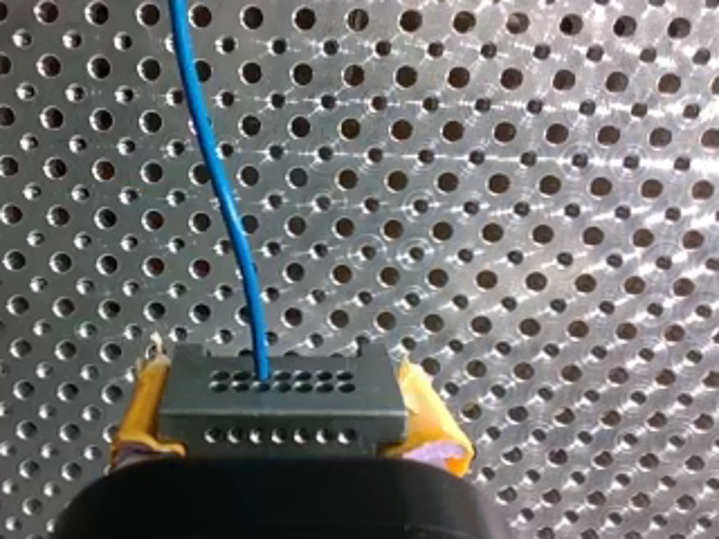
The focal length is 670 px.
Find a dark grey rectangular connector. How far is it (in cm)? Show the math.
Pixel: (326, 407)
Edges: (162, 400), (403, 400)
Size in pixels = 403 - 162 = 241 px
True size ~ 4.0 cm
Distance from the camera = focal length * true size / size in pixels = 670 * 4.0 / 241 = 11.1 cm
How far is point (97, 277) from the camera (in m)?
0.29
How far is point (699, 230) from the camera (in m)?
0.27
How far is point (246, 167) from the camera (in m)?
0.28
